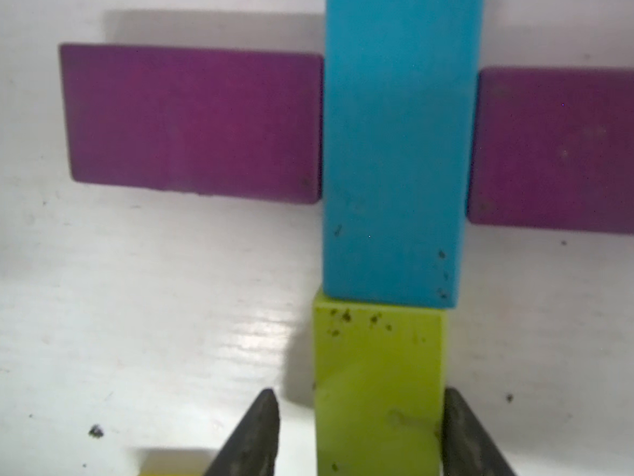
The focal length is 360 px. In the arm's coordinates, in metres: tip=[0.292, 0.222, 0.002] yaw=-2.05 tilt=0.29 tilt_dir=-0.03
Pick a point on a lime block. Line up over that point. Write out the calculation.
Lime block: pixel (377, 386)
Spot straight below the gripper: (352, 410)
Offset right in the image ≈ 0.007 m
Offset up in the image ≈ 0.019 m
Image right, in the arm's axes = (cos(yaw), sin(yaw)) = (cos(-2.05), sin(-2.05)) = (-0.461, -0.887)
Image up, in the arm's axes = (-sin(yaw), cos(yaw)) = (0.887, -0.461)
Move = offset right × image right + offset up × image up = 0.007 × (-0.461, -0.887) + 0.019 × (0.887, -0.461) = (0.014, -0.015) m
New position = tip + move = (0.292, 0.222) + (0.014, -0.015) = (0.306, 0.207) m
Length of the move = √(0.014² + (-0.015)²) = 0.021 m
Lined up already (within 0.02 m)? 0.021 ≥ 0.02, so no
